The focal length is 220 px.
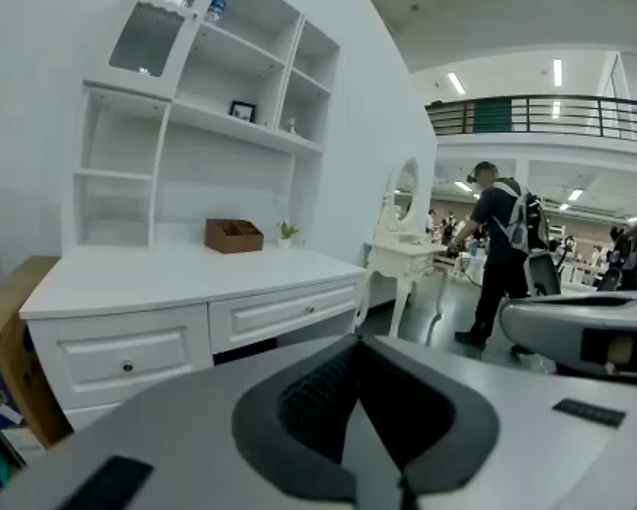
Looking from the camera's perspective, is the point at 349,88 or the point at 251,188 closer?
the point at 251,188

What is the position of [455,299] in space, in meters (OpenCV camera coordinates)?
(1.955, 0.691, 2.797)

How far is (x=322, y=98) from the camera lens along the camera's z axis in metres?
0.978

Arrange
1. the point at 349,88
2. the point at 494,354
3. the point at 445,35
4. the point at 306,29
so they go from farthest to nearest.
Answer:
1. the point at 445,35
2. the point at 494,354
3. the point at 349,88
4. the point at 306,29

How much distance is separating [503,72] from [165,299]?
236.69 inches

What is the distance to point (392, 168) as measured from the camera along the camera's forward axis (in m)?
1.786

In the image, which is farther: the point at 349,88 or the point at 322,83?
the point at 349,88

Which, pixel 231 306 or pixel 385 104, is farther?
pixel 385 104

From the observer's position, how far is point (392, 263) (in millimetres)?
1595

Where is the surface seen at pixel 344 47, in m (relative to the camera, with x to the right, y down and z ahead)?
(0.102, -1.125, 0.889)

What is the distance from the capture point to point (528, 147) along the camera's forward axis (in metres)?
2.533

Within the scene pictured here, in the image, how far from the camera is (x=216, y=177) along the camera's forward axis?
3.134 feet

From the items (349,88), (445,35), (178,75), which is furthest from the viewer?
(445,35)

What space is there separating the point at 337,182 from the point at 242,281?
1.048 meters

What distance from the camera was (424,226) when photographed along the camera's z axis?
2.460 meters

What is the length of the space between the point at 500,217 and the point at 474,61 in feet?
15.069

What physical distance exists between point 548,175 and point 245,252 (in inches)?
186.51

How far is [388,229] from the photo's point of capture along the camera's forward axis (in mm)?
1854

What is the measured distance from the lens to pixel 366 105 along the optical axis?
1390 mm

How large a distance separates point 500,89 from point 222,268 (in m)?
5.728

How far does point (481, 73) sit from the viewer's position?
2980mm

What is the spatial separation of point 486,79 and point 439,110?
4.267ft

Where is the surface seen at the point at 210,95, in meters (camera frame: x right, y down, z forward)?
(-0.502, -0.683, 0.797)
